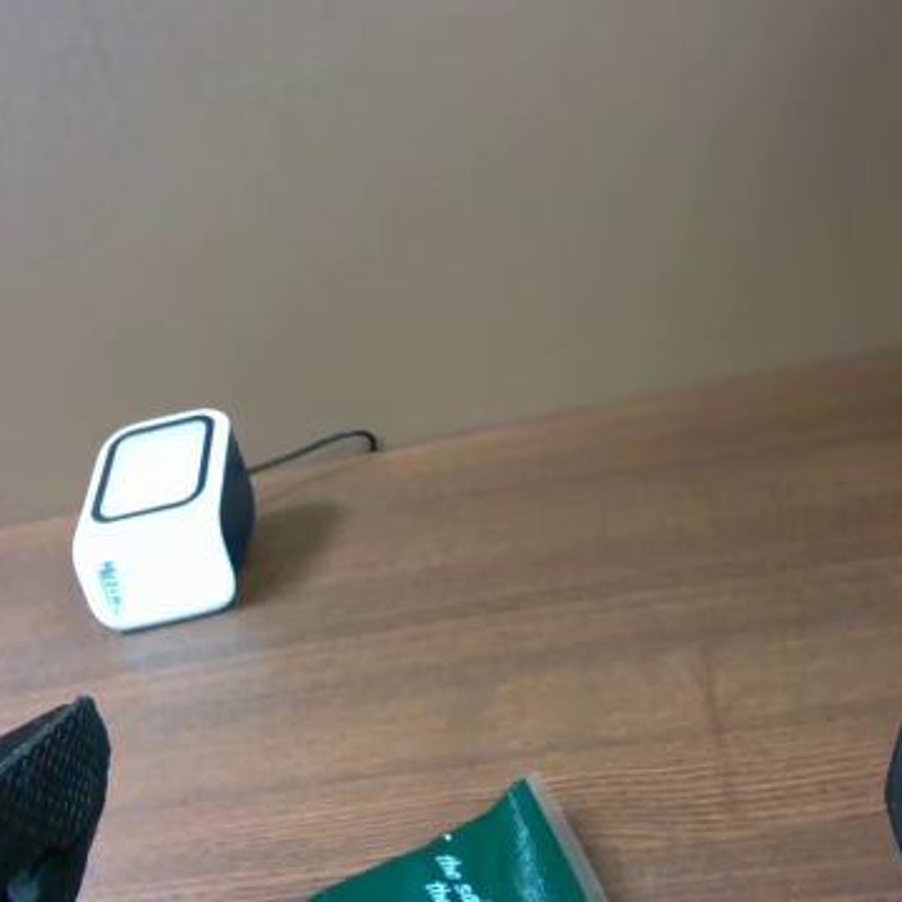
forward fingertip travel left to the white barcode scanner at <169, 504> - 34.2 cm
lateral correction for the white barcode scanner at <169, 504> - left
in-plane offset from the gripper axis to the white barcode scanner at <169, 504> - left: 19.4 cm / down: 15.5 cm
